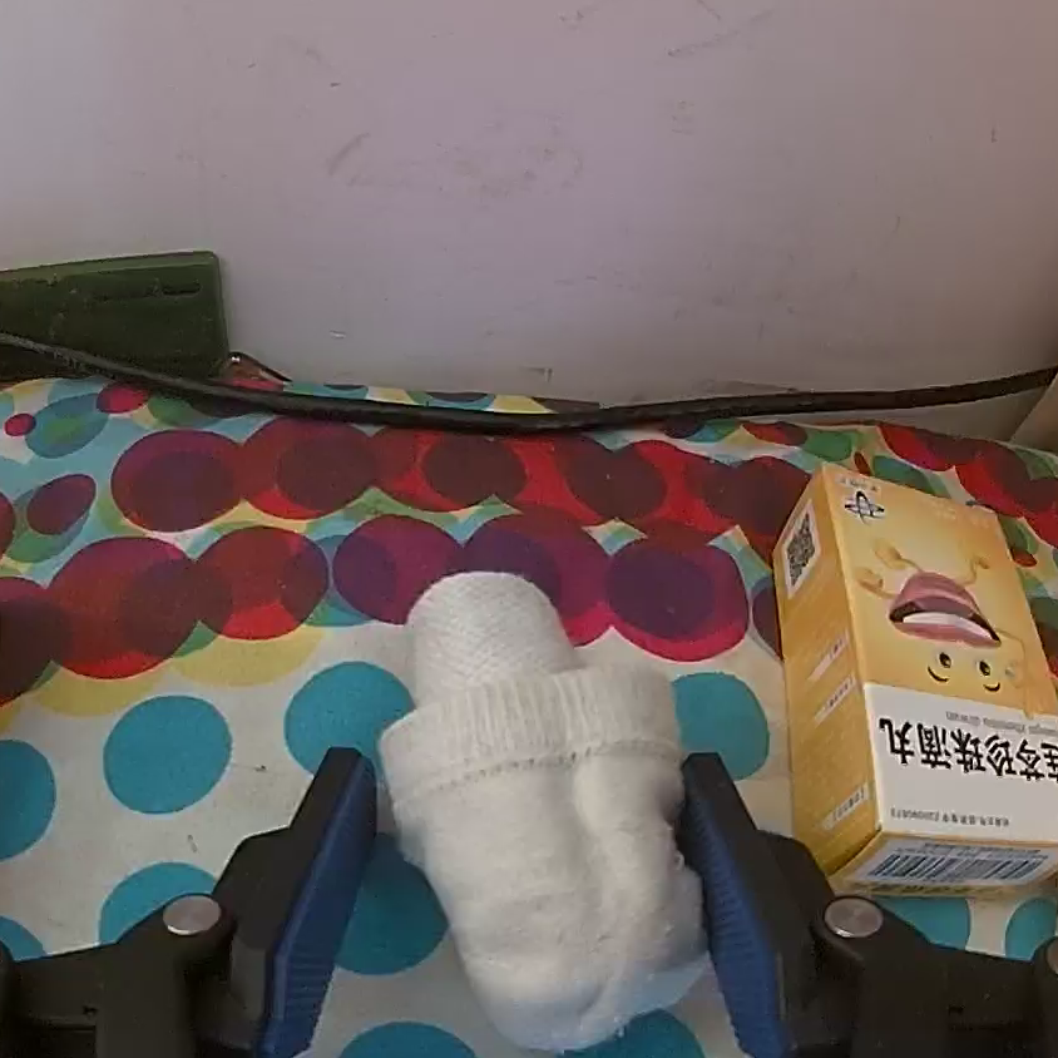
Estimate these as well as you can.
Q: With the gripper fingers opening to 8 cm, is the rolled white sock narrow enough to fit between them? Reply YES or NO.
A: YES
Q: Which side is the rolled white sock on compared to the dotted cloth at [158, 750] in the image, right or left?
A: right
